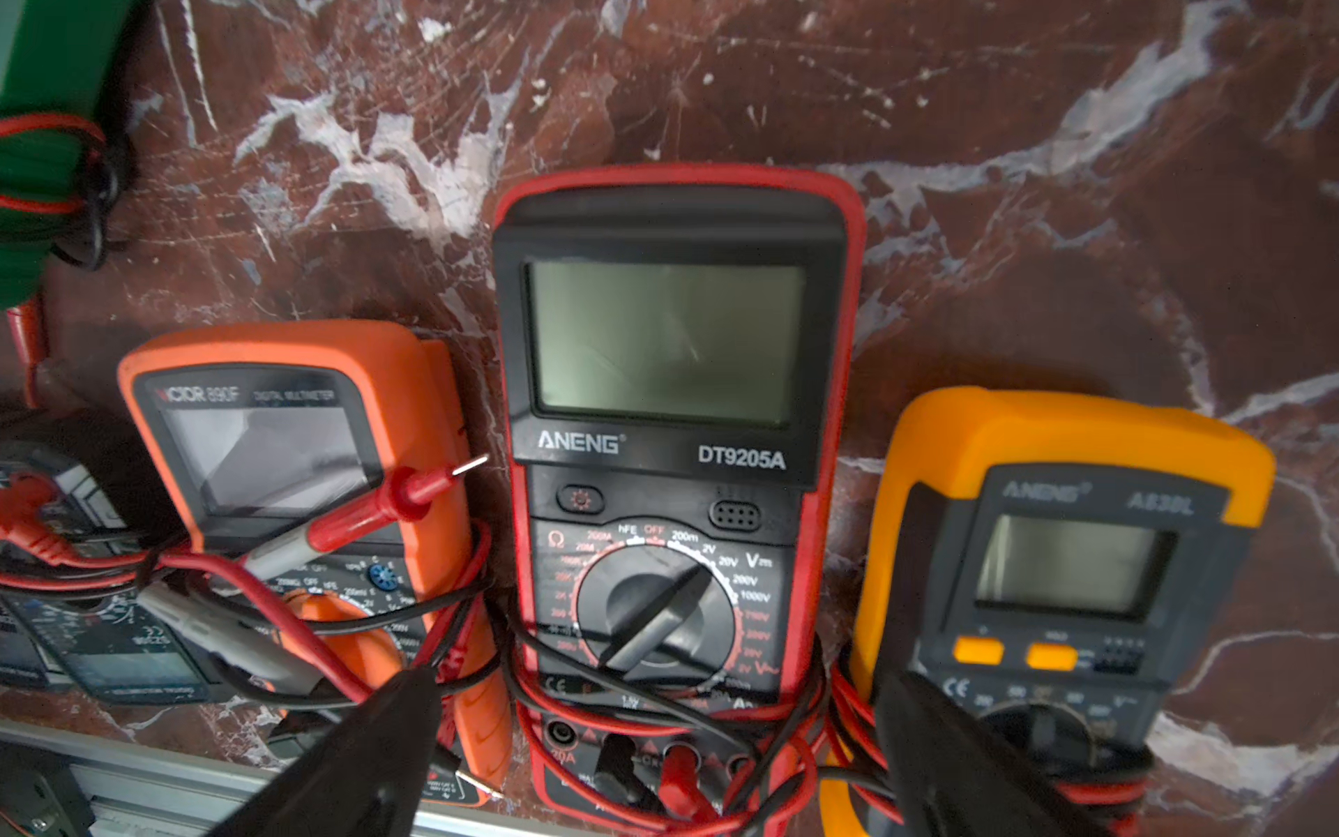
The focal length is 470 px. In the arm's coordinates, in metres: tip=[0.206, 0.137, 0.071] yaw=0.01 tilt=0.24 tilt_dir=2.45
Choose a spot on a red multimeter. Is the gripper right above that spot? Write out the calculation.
Red multimeter: pixel (674, 434)
Spot straight below the gripper: (677, 588)
Gap right in the image: about -0.002 m
Gap up in the image: about 0.040 m
Image right, in the arm's axes = (cos(yaw), sin(yaw)) = (cos(0.01), sin(0.01)) = (1.000, 0.010)
Image up, in the arm's axes = (-sin(yaw), cos(yaw)) = (-0.010, 1.000)
Move = gap right * image right + gap up * image up = -0.002 * (1.000, 0.010) + 0.040 * (-0.010, 1.000) = (-0.002, 0.040) m
New position = tip + move = (0.206, 0.137) + (-0.002, 0.040) = (0.204, 0.177) m
Distance to move = sqrt((-0.002)^2 + 0.040^2) = 0.040 m
Lined up (within 0.02 m)? 0.040 >= 0.02, so no
